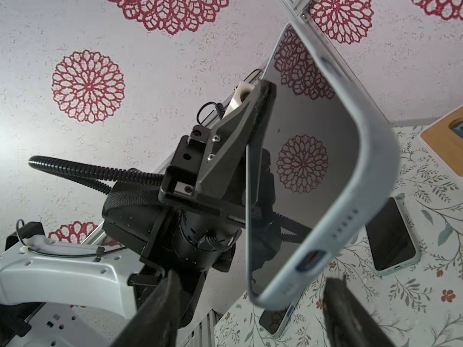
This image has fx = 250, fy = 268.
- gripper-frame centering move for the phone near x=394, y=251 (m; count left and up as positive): (-0.234, -0.240)
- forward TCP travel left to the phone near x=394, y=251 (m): 0.245
